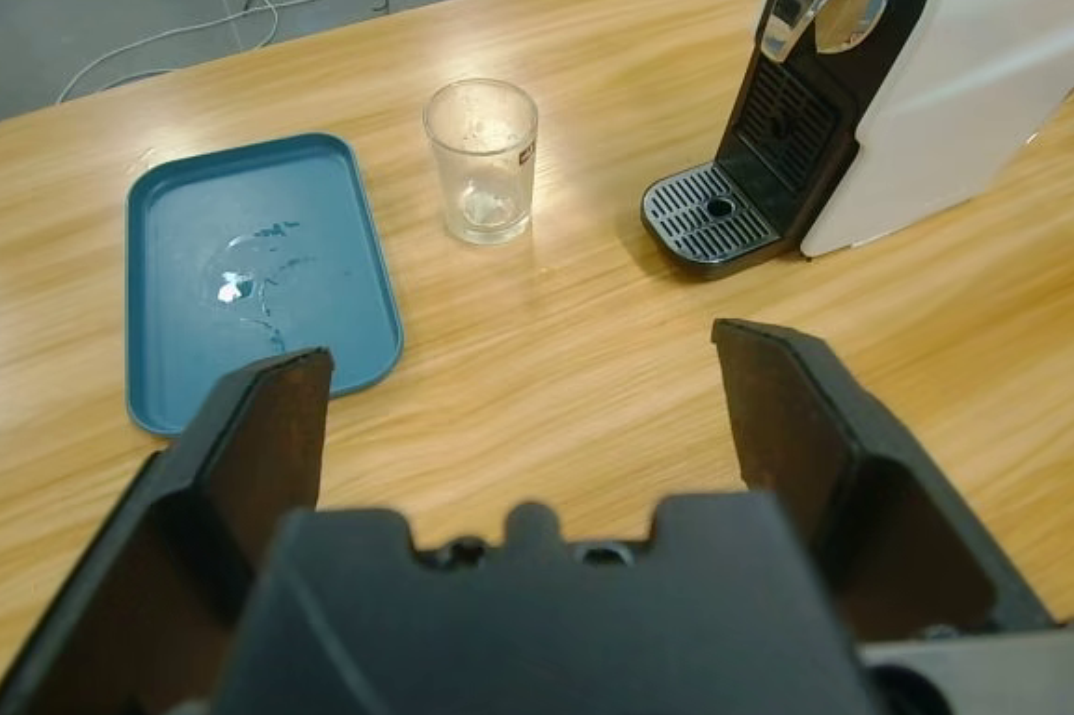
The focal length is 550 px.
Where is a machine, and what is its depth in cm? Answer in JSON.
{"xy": [881, 77], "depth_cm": 27.1}
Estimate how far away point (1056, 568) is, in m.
0.30
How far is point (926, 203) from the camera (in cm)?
39.5
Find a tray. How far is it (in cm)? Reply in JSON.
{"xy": [257, 272], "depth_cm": 39.2}
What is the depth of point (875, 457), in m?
0.07
